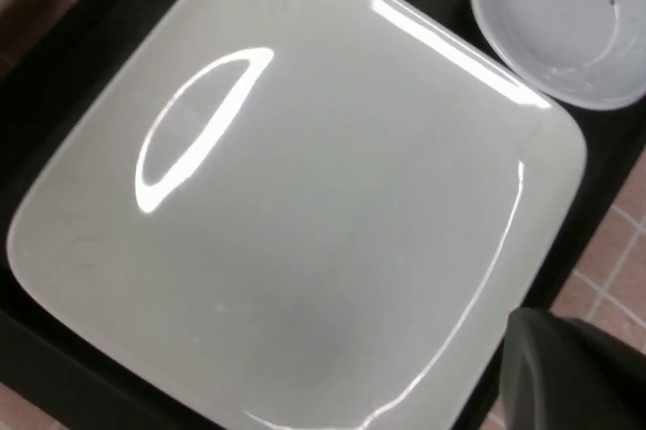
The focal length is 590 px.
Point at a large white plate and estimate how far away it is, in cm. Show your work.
Position in the image: (291, 214)
Edge pixels: (179, 400), (430, 21)
Span in pixels = sqrt((430 - 179)**2 + (400 - 21)**2) = 455 px
Physical span ~ 23.9 cm
Depth = focal length * physical span / span in pixels = 590 * 23.9 / 455 = 31.0 cm
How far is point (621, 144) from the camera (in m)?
0.354
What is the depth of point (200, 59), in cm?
31.5
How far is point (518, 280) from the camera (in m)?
0.317
